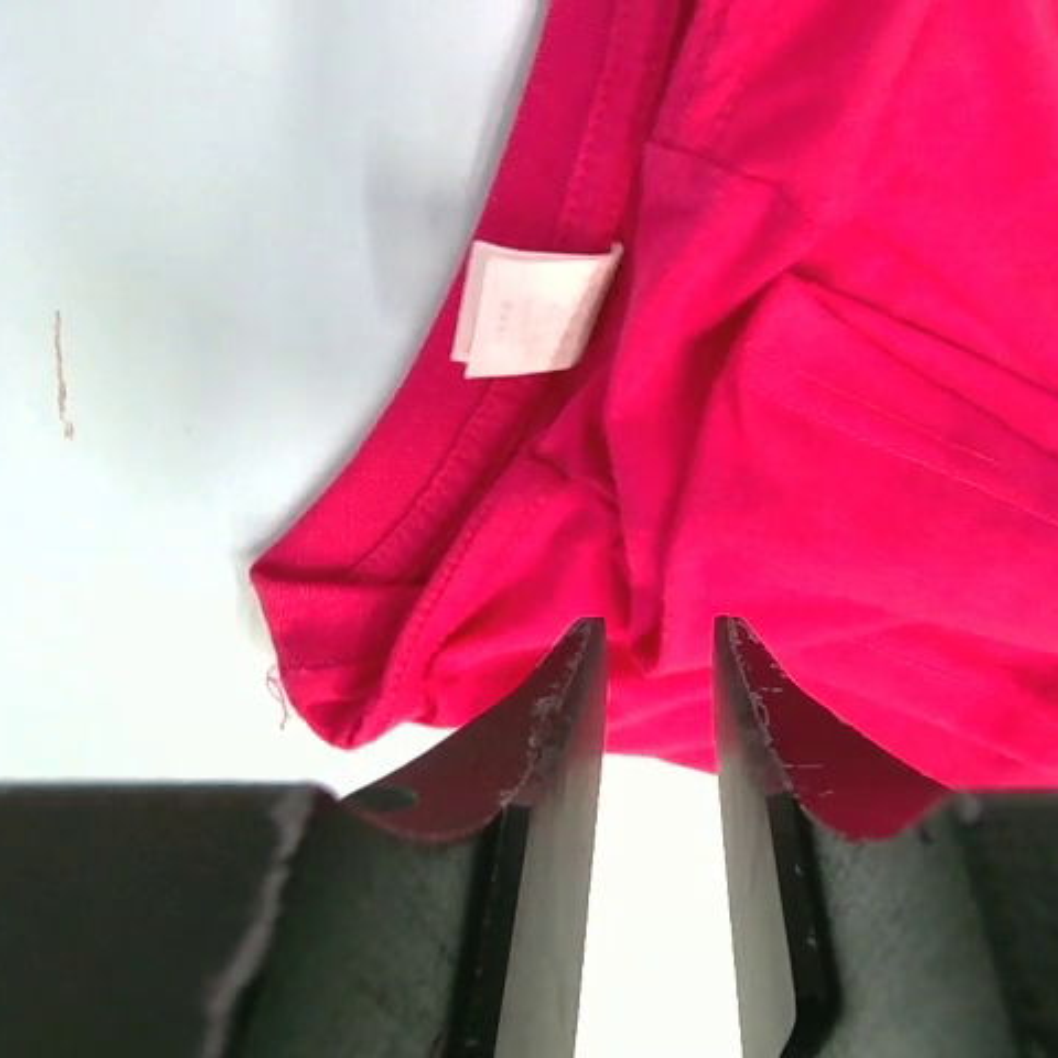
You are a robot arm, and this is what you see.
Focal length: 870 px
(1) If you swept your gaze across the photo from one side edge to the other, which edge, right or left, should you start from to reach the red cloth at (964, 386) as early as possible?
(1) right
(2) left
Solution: 1
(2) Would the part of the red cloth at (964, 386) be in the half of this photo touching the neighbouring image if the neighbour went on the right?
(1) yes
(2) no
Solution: 1
